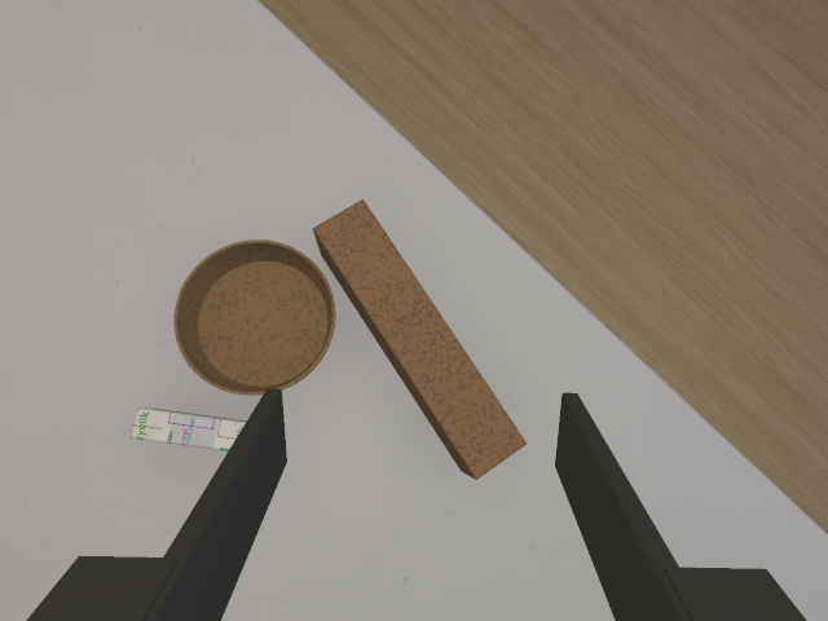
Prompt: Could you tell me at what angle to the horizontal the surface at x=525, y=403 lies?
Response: around 0°

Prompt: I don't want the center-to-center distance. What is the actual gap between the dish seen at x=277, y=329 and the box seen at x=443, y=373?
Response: around 7 millimetres

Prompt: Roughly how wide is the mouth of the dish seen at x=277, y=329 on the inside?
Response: around 84 millimetres

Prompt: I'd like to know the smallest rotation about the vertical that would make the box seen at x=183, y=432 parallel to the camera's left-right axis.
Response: around 8°

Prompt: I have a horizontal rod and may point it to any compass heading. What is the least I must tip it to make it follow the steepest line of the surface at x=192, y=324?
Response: around 74°

